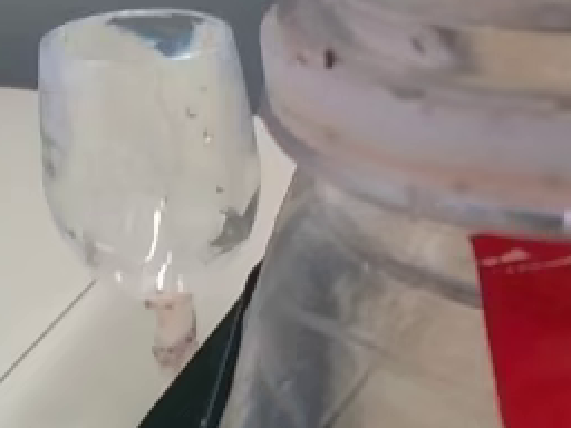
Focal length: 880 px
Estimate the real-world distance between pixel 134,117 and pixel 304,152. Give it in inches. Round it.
about 8 inches
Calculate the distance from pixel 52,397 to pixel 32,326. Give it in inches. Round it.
about 2 inches
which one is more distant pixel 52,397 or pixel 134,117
pixel 52,397
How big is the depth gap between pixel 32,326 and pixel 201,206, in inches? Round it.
about 6 inches
